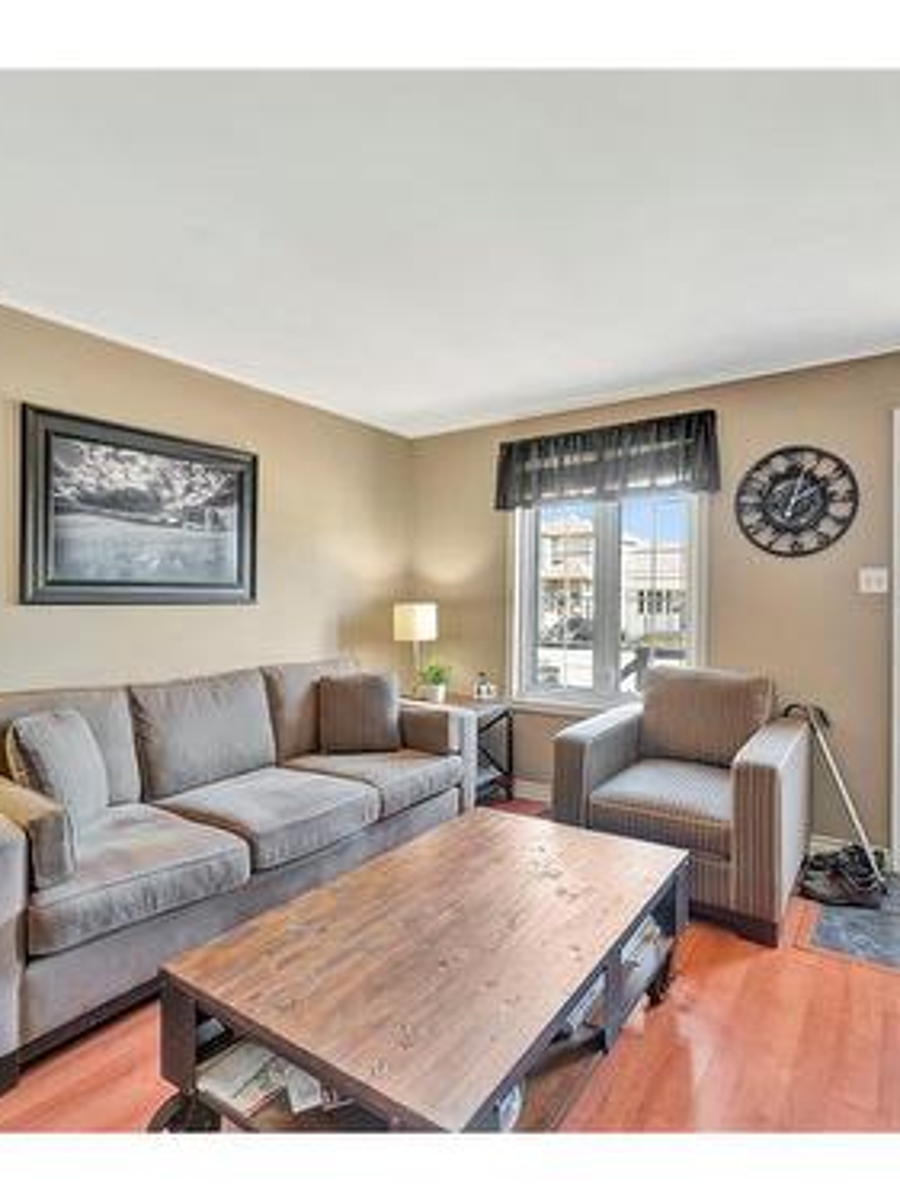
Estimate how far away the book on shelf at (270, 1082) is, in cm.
119.2
